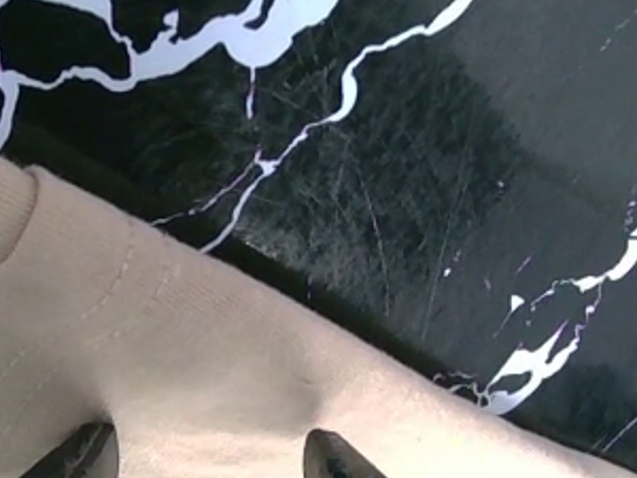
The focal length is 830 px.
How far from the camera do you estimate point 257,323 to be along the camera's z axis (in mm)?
145

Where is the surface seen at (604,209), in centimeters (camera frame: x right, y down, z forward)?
(5.8, -0.5, 17.9)

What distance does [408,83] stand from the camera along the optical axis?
5.62 inches

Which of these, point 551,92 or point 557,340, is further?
point 557,340

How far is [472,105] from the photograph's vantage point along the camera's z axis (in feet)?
0.50

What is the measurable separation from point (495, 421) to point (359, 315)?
2.09 inches

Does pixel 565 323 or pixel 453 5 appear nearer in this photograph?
pixel 453 5

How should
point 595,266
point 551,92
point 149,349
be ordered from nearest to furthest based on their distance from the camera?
point 149,349
point 551,92
point 595,266

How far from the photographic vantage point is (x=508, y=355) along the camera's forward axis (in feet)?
0.61

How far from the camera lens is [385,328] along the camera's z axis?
0.17 meters

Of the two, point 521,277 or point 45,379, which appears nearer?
point 45,379

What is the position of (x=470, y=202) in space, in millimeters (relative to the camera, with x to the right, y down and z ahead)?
(28, -6, 161)

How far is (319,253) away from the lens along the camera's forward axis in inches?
5.92

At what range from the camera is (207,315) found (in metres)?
0.14

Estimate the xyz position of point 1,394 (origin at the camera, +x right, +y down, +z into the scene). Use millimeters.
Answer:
(-52, 25, 129)

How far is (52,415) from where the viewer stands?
0.444 ft

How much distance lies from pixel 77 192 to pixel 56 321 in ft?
0.07

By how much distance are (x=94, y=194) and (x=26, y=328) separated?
0.077 feet

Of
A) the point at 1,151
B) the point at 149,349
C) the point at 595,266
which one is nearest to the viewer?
the point at 1,151

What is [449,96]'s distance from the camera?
148mm

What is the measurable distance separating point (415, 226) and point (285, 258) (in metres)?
0.03

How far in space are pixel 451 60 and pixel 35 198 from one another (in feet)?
0.24

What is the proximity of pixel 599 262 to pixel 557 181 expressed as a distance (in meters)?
0.03
